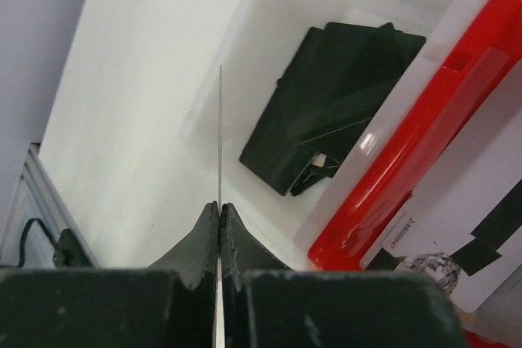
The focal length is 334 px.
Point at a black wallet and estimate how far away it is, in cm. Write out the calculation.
Position in the image: (330, 101)
Edges: (266, 183), (373, 26)
Apparent size = sqrt((373 - 266)^2 + (183 - 26)^2) = 190 px
Real size ≈ 12.7 cm
Depth = focal length * real size / apparent size = 334 * 12.7 / 190 = 22.3 cm
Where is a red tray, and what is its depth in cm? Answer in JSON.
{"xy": [392, 174], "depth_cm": 14.6}
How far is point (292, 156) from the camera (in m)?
0.244
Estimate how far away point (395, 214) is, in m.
0.199
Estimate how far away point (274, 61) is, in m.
0.240
